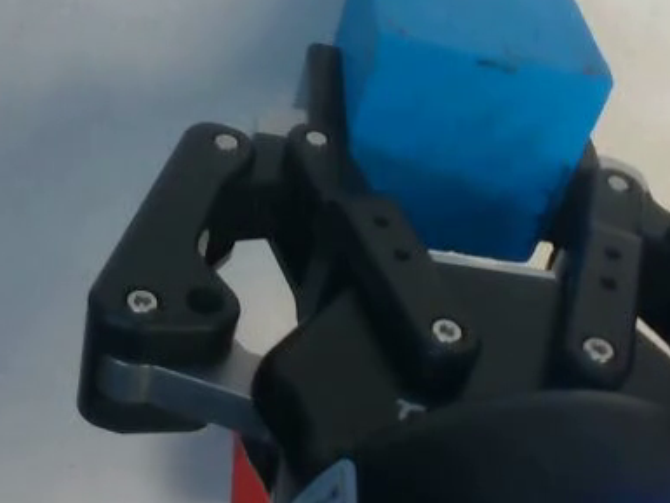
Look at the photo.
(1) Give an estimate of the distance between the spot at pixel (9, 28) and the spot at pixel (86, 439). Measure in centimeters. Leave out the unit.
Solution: 15.3
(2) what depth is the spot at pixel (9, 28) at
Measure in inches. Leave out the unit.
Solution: 10.4
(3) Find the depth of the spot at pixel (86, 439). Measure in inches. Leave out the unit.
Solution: 14.2
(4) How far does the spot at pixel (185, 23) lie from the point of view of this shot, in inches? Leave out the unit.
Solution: 10.5
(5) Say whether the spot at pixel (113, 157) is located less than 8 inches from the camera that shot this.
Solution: No
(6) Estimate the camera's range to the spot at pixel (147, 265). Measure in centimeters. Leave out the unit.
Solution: 16.0
